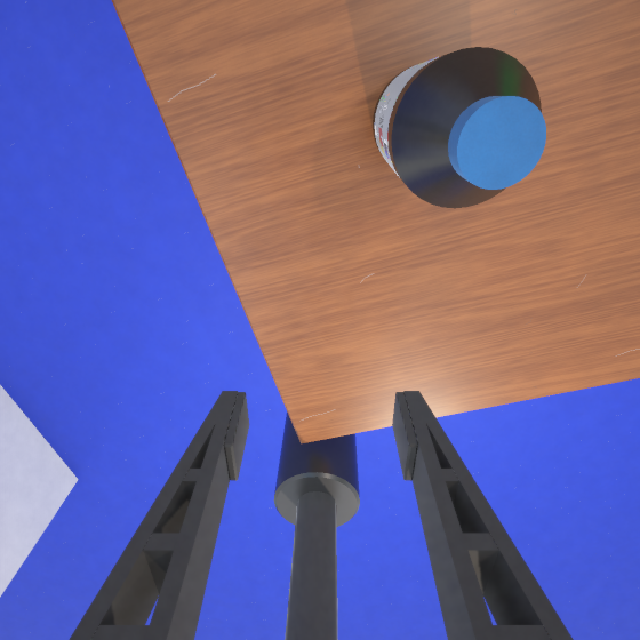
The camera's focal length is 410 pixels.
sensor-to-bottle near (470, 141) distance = 0.14 meters
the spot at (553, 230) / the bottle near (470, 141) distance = 0.20 meters
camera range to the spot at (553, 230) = 0.30 meters
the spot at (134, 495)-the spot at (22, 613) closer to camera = The spot at (134, 495)
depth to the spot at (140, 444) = 1.39 meters
